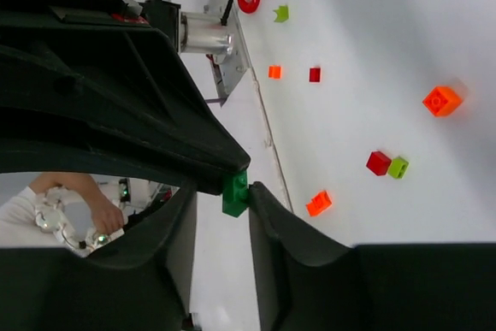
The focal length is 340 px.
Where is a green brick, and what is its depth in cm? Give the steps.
Pixel: (399, 164)
Opposite edges: (393, 177), (402, 158)
Size in the image = √((402 − 393)² + (177 − 158)²) = 21 px
Real size ≈ 1.8 cm
Depth = focal length × real size / size in the image = 340 × 1.8 / 21 = 29.1 cm
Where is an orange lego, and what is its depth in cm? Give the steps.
Pixel: (441, 101)
Opposite edges: (432, 91), (452, 111)
Size in the image = √((452 − 432)² + (111 − 91)²) = 28 px
Real size ≈ 2.0 cm
Depth = focal length × real size / size in the image = 340 × 2.0 / 28 = 24.3 cm
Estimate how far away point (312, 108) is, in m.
0.387
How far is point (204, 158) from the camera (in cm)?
14.6
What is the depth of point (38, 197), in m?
1.077
